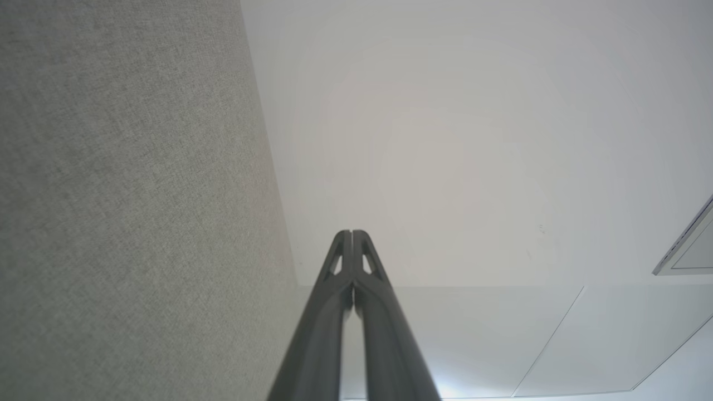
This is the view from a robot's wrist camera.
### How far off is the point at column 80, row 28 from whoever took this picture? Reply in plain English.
Approximately 13.2 cm.

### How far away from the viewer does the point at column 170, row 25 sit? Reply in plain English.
It's 19.8 cm away.

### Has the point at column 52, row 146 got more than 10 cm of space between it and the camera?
Yes.

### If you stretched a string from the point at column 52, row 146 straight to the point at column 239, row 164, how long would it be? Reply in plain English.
17.7 cm

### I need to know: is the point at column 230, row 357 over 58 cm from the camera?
No.

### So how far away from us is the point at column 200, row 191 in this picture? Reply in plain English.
Roughly 22.5 cm.

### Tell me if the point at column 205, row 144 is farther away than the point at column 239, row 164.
No.

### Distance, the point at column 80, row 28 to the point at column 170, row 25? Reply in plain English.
Estimated: 7.7 cm.

